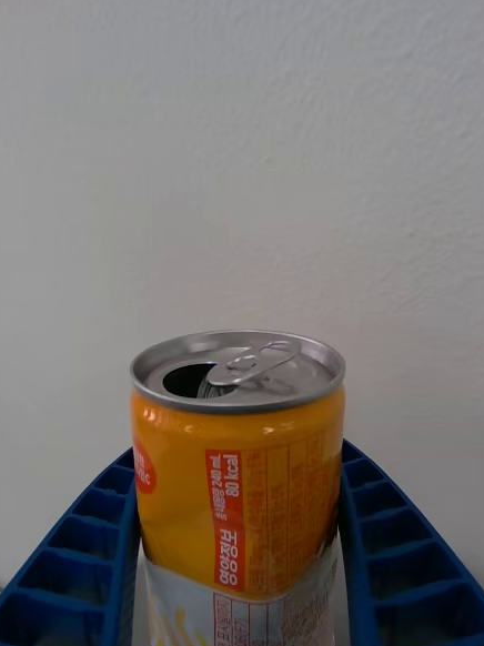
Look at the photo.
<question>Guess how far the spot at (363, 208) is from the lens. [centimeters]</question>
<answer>20.0 cm</answer>
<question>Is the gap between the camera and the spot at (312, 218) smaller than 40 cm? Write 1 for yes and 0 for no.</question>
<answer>1</answer>
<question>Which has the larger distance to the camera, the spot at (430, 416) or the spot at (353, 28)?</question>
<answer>the spot at (430, 416)</answer>
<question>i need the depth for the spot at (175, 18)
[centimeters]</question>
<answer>19.5 cm</answer>
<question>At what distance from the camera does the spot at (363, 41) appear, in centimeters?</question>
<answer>17.4 cm</answer>
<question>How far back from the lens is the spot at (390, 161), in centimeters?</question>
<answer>18.8 cm</answer>
